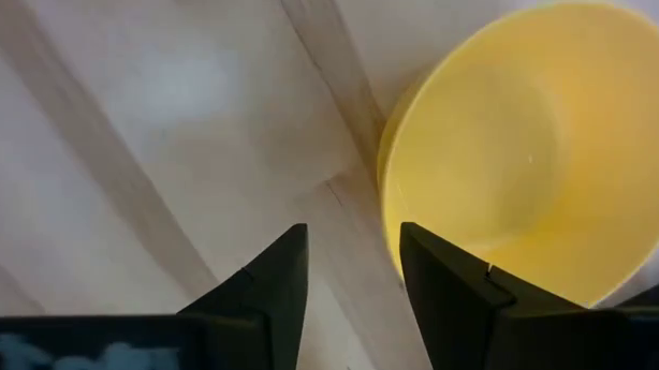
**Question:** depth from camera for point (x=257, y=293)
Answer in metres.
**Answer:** 0.064

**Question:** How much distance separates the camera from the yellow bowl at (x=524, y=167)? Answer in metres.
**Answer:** 0.170

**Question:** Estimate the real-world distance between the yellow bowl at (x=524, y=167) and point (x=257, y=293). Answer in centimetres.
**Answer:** 15.5

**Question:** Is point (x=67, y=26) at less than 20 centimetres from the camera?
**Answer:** yes

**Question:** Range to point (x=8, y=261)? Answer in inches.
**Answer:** 5.8

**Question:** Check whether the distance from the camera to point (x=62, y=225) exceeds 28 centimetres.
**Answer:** no

